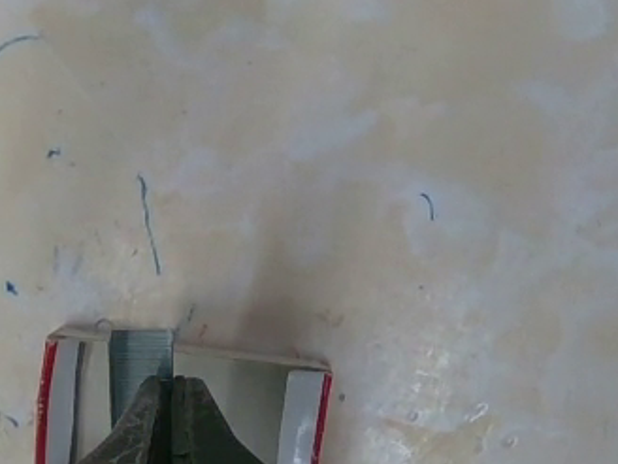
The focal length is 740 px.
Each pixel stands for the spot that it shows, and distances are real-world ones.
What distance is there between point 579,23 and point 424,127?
4.0cm

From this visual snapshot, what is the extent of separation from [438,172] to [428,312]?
33 mm

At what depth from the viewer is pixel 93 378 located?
0.576ft

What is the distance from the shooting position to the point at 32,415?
177 millimetres

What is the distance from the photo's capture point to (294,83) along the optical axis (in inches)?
6.97

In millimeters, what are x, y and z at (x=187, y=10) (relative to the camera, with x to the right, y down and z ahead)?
(-29, -52, 176)

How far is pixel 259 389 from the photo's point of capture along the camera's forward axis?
177 mm

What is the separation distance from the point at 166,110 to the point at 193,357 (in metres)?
0.060

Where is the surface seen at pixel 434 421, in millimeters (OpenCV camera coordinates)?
(30, 45, 180)

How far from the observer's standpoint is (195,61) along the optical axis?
0.176 metres

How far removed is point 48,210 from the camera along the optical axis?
6.93 inches

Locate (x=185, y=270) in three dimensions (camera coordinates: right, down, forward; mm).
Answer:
(-30, 9, 178)

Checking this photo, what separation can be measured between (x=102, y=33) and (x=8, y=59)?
24 mm

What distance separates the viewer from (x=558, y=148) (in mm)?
179

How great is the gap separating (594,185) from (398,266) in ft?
0.155

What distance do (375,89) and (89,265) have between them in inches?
3.15

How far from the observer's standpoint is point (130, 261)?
17.7 cm

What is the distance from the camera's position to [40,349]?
0.581ft
